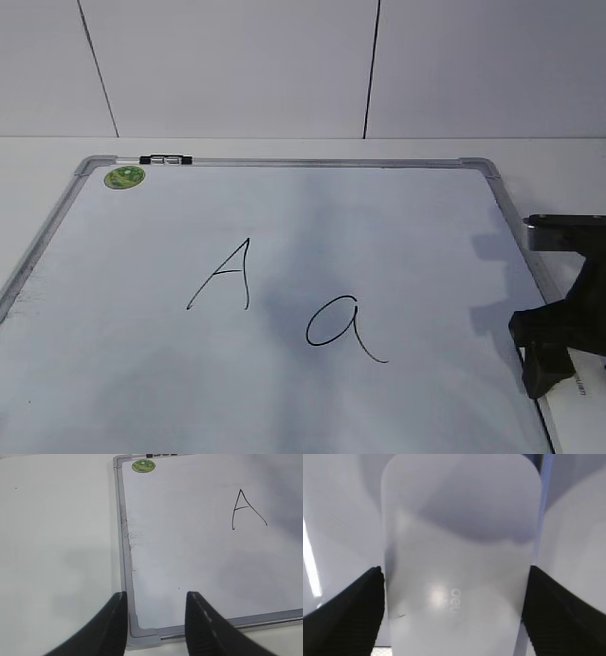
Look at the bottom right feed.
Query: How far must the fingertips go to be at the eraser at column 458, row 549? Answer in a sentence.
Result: The eraser at column 458, row 549 is located 23 millimetres from the end effector's fingertips.
